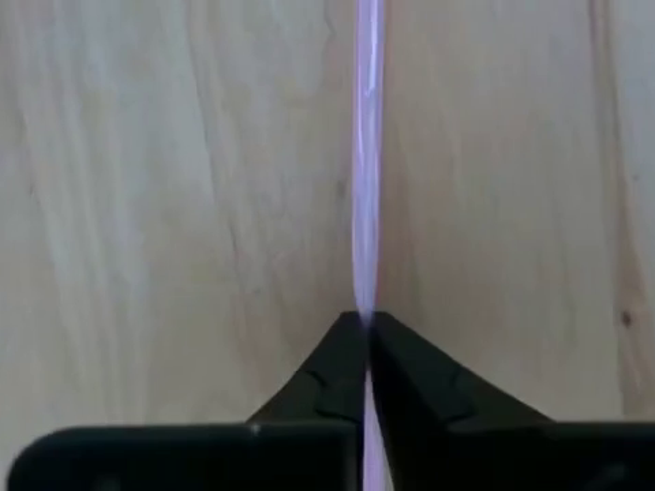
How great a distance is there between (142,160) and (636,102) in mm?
117

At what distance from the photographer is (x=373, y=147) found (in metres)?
0.104

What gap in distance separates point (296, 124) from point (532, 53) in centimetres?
5.7

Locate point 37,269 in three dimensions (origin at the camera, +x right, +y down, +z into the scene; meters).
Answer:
(-0.073, 0.006, 0.110)

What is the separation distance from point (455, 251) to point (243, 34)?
0.072m

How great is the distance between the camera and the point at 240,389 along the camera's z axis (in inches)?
4.34

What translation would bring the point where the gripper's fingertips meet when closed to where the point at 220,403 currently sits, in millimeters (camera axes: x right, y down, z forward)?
(-36, 20, 1)

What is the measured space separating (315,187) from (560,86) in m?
0.061

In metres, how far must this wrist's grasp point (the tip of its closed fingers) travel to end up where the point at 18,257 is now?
0.089

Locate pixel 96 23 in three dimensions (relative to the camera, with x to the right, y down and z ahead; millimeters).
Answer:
(-55, -53, 105)

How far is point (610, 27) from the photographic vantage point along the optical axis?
10.1 centimetres

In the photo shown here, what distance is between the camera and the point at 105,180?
0.353ft

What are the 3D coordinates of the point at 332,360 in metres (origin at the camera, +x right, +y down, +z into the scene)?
(0.001, 0.020, 0.078)

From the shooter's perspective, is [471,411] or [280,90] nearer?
[471,411]

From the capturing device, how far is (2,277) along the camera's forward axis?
4.35 inches

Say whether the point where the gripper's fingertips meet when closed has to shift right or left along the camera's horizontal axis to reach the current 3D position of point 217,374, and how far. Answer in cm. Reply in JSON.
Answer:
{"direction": "left", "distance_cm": 3.6}

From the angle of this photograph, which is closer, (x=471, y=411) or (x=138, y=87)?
(x=471, y=411)

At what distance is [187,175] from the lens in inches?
4.20

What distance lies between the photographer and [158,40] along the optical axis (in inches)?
4.12

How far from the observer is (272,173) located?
0.348 ft

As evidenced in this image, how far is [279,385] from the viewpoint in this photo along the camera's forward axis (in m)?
0.110

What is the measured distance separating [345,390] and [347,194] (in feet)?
0.170

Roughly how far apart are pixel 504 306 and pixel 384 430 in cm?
4.2

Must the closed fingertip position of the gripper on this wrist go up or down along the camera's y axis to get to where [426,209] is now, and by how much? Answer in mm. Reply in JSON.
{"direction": "up", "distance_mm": 29}
